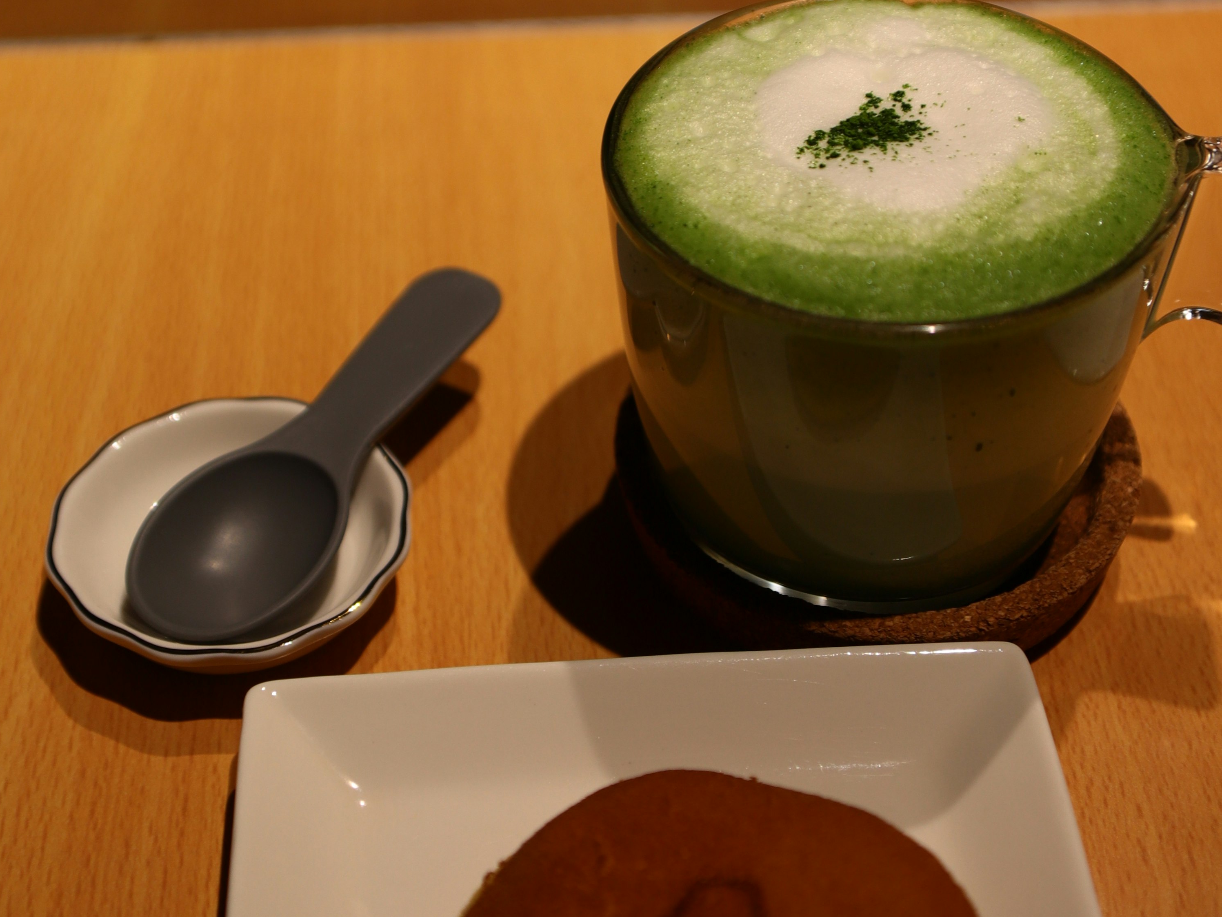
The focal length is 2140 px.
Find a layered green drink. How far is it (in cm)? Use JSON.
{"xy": [882, 283], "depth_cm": 32.8}
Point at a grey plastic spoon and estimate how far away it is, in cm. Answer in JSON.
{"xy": [297, 478], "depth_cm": 40.1}
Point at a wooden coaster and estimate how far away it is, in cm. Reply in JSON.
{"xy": [969, 622], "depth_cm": 36.7}
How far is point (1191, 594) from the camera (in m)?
0.394
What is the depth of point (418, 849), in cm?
34.4
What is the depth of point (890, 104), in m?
0.356
